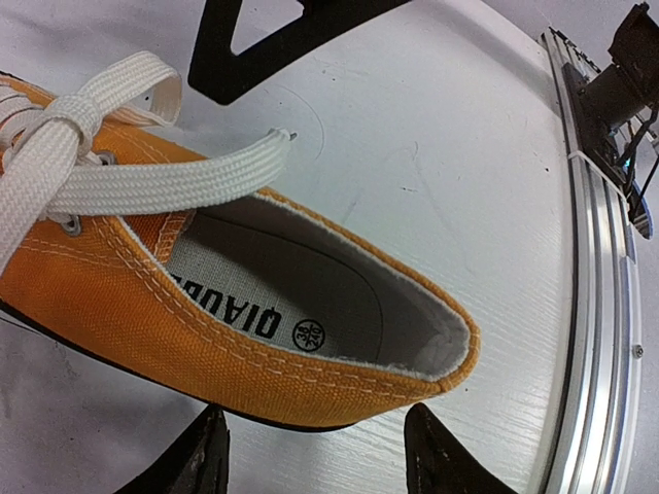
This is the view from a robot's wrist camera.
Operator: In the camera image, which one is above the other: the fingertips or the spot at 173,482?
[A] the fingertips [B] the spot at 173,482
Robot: A
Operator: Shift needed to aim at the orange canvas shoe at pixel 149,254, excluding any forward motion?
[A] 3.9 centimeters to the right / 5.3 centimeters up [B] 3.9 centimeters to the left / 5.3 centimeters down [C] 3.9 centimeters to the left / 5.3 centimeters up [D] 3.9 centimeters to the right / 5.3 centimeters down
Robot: C
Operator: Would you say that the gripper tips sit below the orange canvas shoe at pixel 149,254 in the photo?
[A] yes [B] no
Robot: A
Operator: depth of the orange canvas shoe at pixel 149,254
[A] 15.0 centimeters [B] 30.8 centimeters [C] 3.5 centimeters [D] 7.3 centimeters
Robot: D
